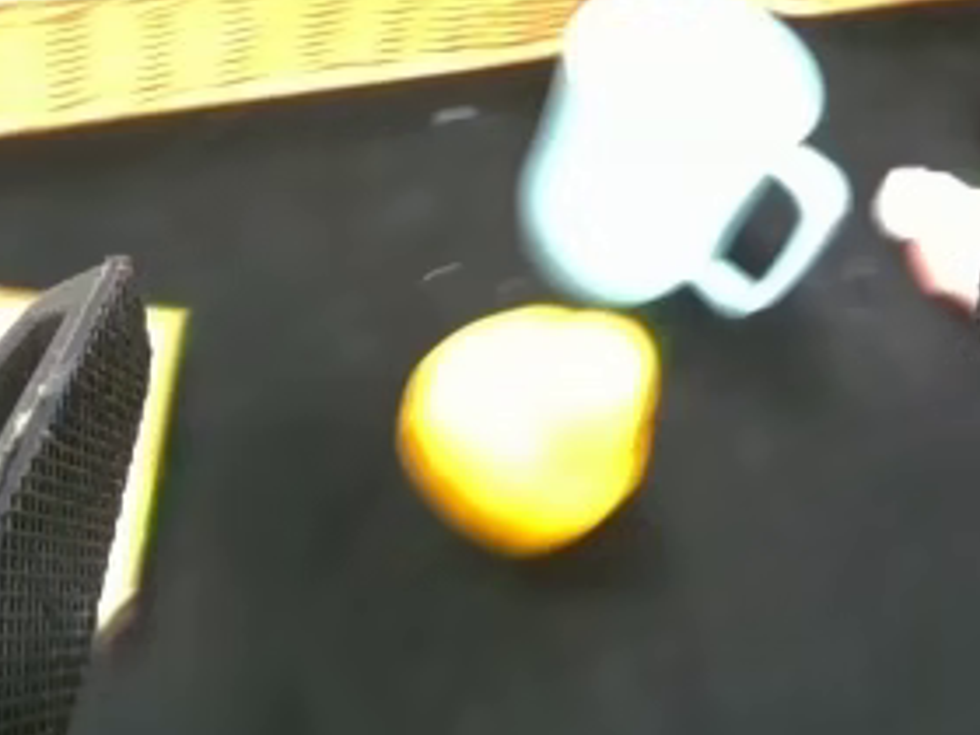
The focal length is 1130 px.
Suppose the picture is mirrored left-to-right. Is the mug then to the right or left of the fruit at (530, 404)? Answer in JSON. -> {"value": "left"}
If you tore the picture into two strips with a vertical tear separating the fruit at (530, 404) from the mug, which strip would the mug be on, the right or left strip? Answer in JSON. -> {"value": "right"}
